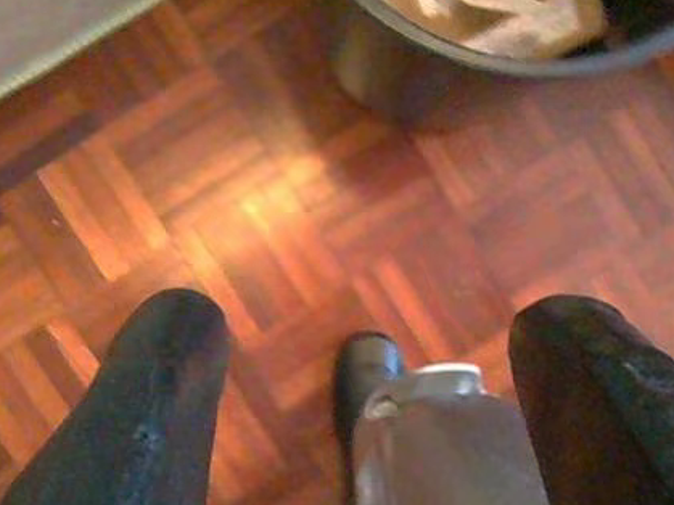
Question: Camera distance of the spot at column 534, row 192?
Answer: Roughly 654 mm

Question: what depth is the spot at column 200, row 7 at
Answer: Roughly 637 mm

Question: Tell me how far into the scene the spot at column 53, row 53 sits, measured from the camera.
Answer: Roughly 535 mm

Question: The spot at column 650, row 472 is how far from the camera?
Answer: Roughly 64 mm

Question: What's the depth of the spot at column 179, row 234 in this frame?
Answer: Roughly 630 mm

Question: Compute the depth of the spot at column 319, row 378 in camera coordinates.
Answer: Roughly 635 mm

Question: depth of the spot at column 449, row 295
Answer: Roughly 648 mm

